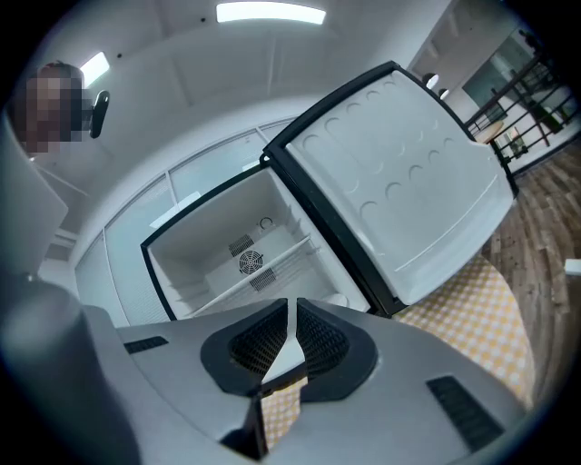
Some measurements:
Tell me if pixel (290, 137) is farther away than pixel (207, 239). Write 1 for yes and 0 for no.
0
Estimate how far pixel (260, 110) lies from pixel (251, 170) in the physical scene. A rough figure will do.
roughly 191 cm
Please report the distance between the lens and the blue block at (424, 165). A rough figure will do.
I can't find the blue block in this picture.
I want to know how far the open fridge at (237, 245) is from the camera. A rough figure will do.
roughly 48 cm
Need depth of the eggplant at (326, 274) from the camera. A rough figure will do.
I don't see any eggplant in this image.
